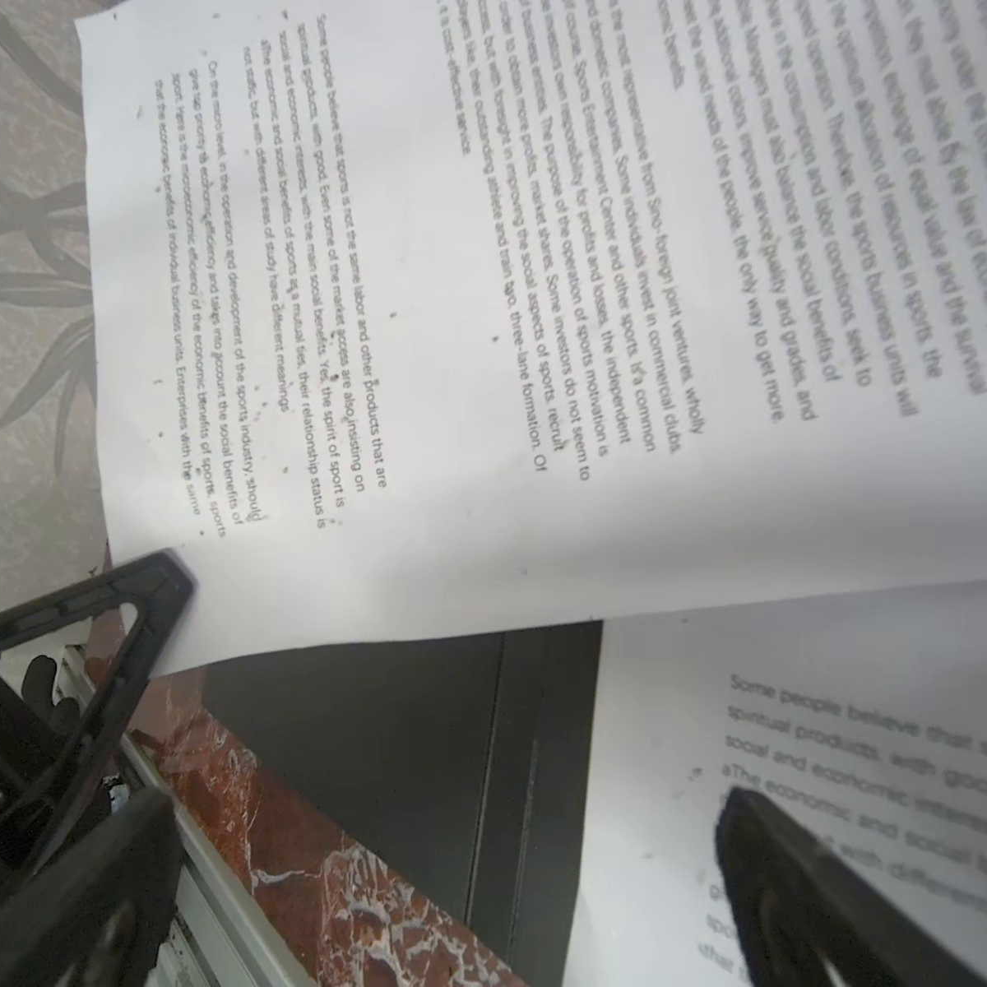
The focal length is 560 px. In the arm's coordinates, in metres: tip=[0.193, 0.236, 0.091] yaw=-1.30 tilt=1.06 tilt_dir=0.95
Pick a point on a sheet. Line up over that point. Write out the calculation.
Sheet: pixel (590, 306)
Where the gripper would land: (651, 765)
Offset right in the image: about 0.011 m (as if seen from straight overhead; perspective puts the point's pixel left of the landing spot)
Offset up in the image: about 0.108 m
Image right, in the arm's axes = (cos(yaw), sin(yaw)) = (cos(-1.30), sin(-1.30)) = (0.267, -0.964)
Image up, in the arm's axes = (-sin(yaw), cos(yaw)) = (0.964, 0.267)
Move = offset right * image right + offset up * image up = 0.011 * (0.267, -0.964) + 0.108 * (0.964, 0.267) = (0.107, 0.018) m
Target = tip + move = (0.193, 0.236) + (0.107, 0.018) = (0.300, 0.254) m
Distance to move = sqrt(0.107^2 + 0.018^2) = 0.109 m
Lined up to begin with (within 0.02 m)? 0.109 >= 0.02, so no
